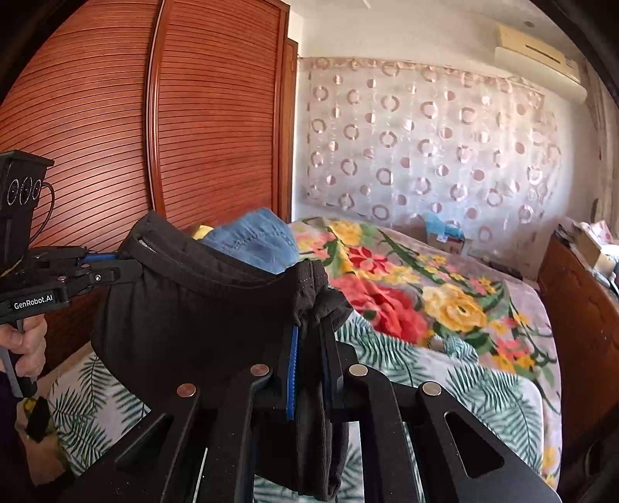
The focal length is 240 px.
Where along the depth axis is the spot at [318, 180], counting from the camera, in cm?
211.7 centimetres from the camera.

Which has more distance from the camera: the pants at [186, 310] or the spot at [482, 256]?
Looks like the spot at [482, 256].

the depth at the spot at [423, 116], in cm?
The camera is 141.2 centimetres from the spot at [423, 116].

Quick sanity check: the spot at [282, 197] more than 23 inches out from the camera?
Yes

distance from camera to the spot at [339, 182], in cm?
Maybe 201.9 centimetres.

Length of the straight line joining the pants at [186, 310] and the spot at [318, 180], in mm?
Around 2137 millimetres.

